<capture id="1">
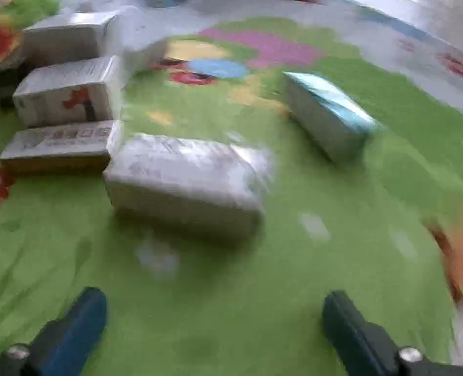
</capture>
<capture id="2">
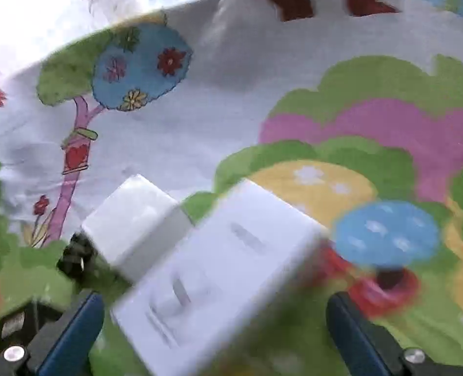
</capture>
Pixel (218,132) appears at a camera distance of 206 mm.
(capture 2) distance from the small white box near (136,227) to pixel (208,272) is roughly 45 mm
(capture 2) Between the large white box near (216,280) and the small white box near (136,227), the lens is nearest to the large white box.
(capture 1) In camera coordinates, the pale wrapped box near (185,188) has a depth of 121 mm.
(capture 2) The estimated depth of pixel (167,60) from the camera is 237 mm.
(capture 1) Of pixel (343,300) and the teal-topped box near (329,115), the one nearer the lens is pixel (343,300).
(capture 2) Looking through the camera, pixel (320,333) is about 113 mm away.
